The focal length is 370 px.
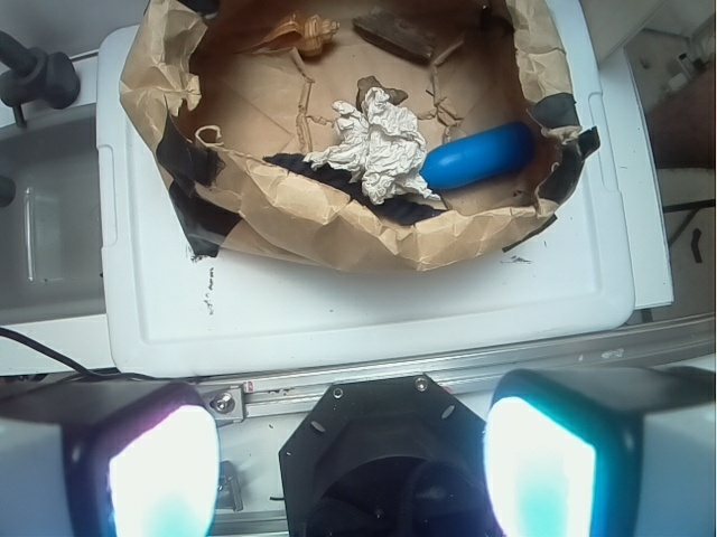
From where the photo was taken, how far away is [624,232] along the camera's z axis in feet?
0.92

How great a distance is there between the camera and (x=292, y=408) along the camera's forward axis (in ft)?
0.92

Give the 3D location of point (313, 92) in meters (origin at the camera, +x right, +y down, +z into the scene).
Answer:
(-0.022, -0.145, 0.291)

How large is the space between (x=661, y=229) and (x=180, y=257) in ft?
1.27

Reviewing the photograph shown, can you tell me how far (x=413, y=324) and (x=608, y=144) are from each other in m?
0.22

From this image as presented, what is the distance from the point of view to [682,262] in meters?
0.29

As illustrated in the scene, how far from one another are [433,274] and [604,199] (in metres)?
0.15

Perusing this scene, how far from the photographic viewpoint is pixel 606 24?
0.852 ft

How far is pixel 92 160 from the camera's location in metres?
0.30

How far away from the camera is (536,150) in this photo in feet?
0.85

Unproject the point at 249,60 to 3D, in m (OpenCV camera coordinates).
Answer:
(-0.074, -0.173, 0.292)

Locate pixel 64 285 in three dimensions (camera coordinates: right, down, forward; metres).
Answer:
(-0.229, 0.010, 0.293)

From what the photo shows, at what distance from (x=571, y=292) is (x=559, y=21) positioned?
0.746 feet

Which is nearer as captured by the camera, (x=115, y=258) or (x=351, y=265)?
(x=351, y=265)

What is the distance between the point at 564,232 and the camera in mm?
281

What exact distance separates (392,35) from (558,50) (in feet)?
0.46

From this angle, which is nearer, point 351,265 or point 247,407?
point 351,265

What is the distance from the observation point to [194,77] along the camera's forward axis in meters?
0.21

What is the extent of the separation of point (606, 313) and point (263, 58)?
13.35 inches

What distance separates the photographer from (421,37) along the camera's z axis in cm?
27.9
